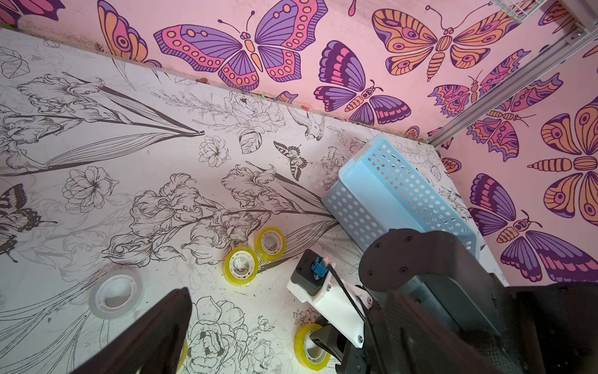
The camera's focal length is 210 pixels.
**Question:** State the distance between the gripper fingertips and the small yellow tape roll at x=271, y=242. Reply in plain English.
**Answer:** Measured from the fingertips, the small yellow tape roll at x=271, y=242 is 0.253 m away.

